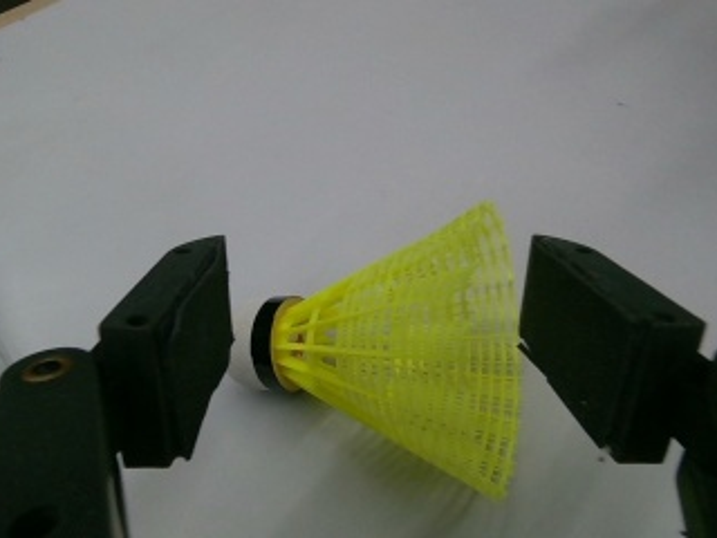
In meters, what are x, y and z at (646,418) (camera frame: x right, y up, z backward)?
(0.043, -0.022, -0.073)

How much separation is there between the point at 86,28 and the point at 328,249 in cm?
27.2

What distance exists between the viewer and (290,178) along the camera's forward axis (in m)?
0.206

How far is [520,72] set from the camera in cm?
23.7

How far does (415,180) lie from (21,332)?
15.7cm

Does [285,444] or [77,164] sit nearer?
[285,444]

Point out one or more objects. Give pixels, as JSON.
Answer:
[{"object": "yellow shuttlecock", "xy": [411, 359]}]

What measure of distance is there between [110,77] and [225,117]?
93 millimetres

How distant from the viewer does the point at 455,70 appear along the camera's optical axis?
0.802 feet

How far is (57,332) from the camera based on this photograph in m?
0.167

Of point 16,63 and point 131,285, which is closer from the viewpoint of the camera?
point 131,285

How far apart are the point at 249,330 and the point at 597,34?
9.35 inches

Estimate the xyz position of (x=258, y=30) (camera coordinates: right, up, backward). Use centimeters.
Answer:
(-6.1, 14.5, -29.2)

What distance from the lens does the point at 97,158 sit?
0.229 metres

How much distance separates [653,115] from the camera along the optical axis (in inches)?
8.19

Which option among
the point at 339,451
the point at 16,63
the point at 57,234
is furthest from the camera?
the point at 16,63

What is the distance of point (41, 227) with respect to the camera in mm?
202

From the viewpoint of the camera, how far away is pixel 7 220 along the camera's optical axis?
0.679 feet
